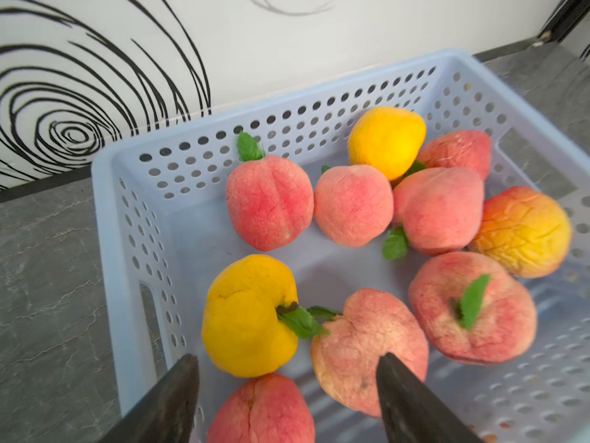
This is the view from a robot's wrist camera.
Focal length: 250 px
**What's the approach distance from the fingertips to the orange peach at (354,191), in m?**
Roughly 0.109 m

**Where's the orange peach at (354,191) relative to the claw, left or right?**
Right

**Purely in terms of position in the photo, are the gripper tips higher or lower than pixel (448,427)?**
Higher

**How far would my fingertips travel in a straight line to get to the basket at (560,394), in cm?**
Roughly 16.9 cm

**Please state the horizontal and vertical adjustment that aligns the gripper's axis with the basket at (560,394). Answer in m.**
Right 0.157 m, down 0.058 m

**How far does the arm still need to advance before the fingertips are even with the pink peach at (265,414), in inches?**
Roughly 0.6 in

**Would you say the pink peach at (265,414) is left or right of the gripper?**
Left

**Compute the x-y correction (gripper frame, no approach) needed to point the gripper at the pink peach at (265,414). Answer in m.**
Left 0.012 m, down 0.061 m

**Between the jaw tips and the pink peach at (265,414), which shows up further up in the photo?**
The jaw tips

